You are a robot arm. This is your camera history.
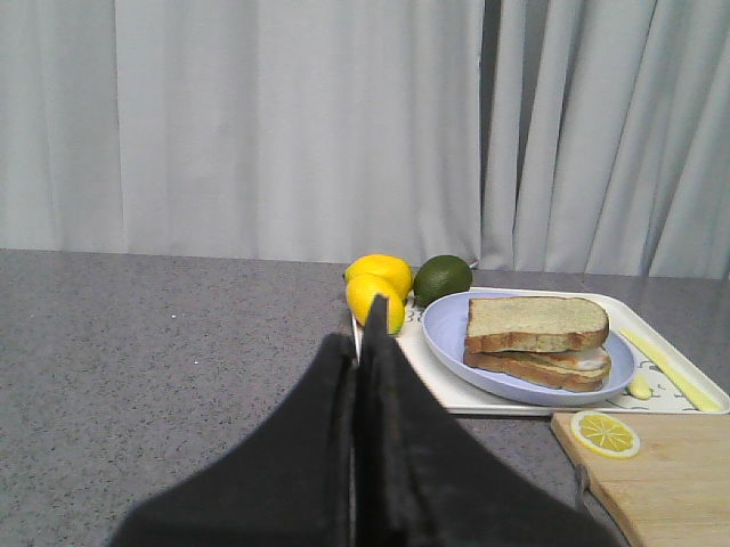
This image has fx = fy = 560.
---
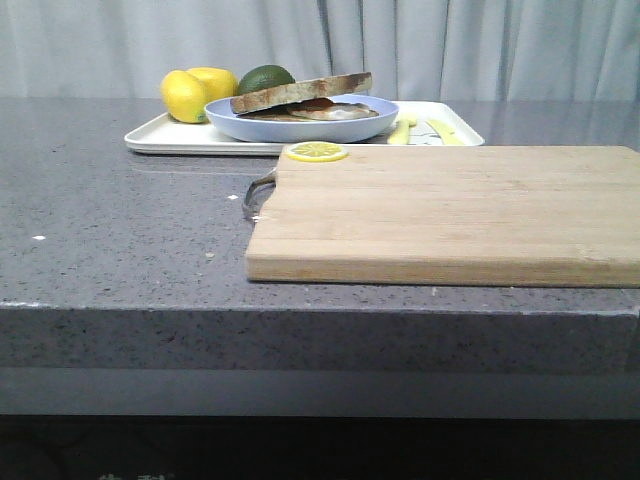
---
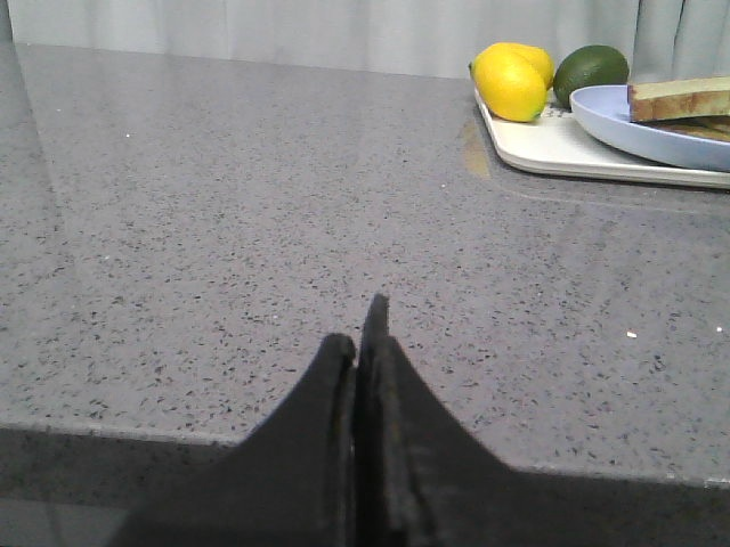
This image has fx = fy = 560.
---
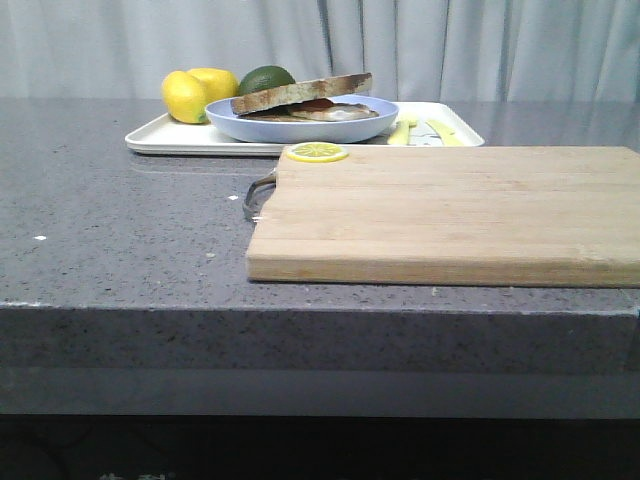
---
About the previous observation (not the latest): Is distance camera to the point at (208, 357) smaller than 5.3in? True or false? false
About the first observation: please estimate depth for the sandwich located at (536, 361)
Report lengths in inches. It's 22.4in away.
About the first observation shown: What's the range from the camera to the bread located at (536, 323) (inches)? I'd say 22.8in.
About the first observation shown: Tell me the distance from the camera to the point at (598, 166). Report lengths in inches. About 32.8in from the camera.
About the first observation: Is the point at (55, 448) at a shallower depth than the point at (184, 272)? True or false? true
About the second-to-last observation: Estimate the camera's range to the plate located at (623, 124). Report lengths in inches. Its depth is about 17.2in.
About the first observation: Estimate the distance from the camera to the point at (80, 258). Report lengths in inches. I'd estimate 30.6in.
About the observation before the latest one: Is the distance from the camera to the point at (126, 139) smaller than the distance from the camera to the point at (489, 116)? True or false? true
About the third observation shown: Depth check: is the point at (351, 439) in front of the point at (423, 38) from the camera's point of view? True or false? true
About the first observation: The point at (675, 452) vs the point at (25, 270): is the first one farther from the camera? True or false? false
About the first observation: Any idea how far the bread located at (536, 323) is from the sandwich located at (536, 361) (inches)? approx 1.6in
